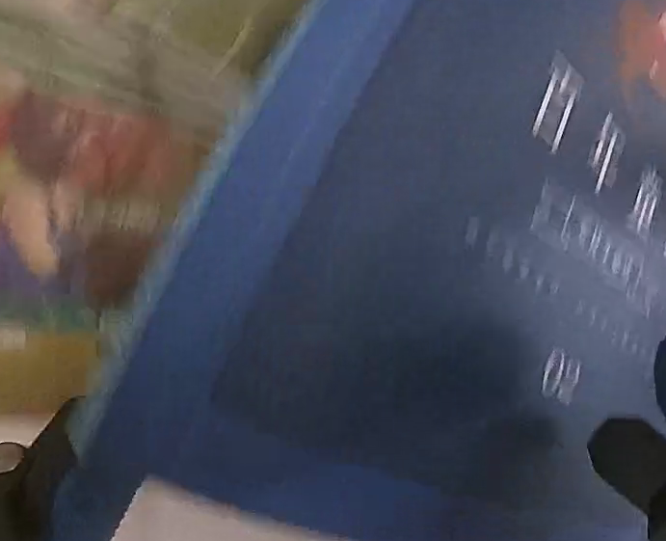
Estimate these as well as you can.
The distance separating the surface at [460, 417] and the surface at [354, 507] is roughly 3 centimeters.
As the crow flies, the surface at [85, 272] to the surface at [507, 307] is 10 centimeters.
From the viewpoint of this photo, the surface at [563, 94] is 13 centimeters away.
